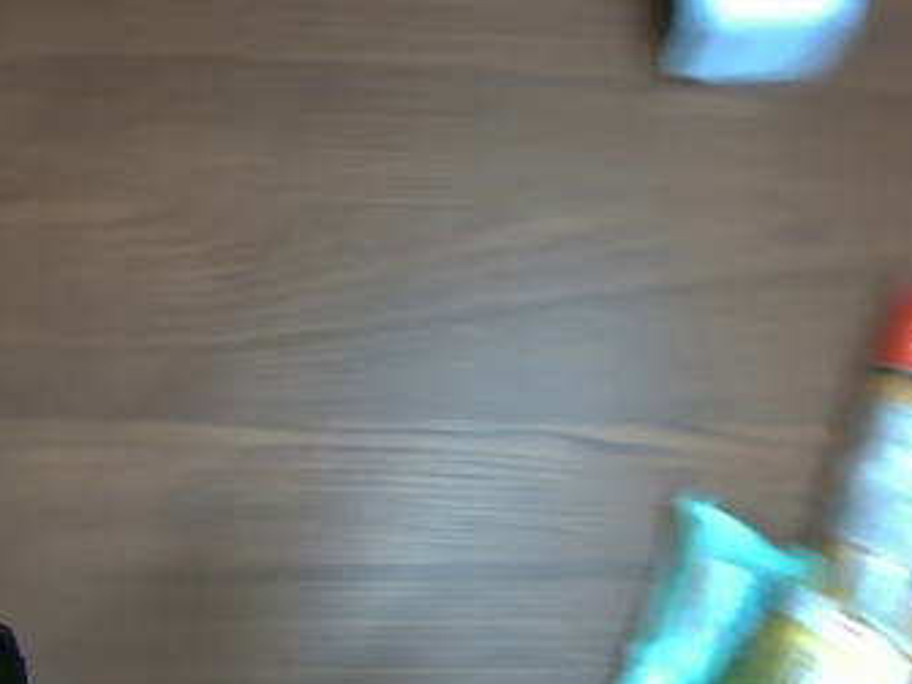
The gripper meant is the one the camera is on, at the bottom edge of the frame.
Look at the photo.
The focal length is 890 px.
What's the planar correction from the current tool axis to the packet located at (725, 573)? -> Right: 12.3 cm; down: 21.3 cm.
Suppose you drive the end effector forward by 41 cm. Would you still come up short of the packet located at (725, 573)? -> Nope.
